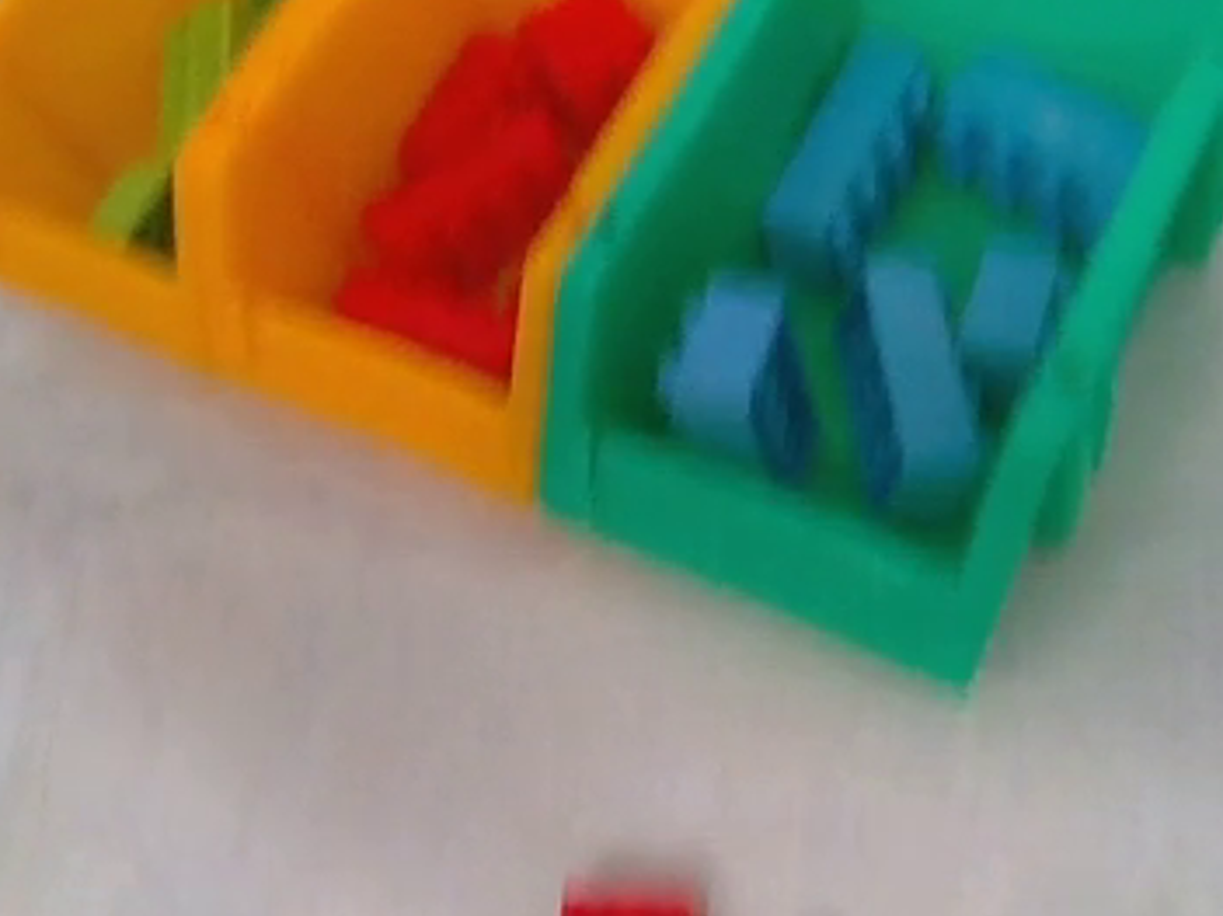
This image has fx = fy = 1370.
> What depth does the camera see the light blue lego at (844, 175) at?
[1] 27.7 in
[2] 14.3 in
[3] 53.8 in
[2] 14.3 in
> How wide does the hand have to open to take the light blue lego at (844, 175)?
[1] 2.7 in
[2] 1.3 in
[2] 1.3 in
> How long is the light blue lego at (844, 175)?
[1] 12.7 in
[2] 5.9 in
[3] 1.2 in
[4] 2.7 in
[4] 2.7 in
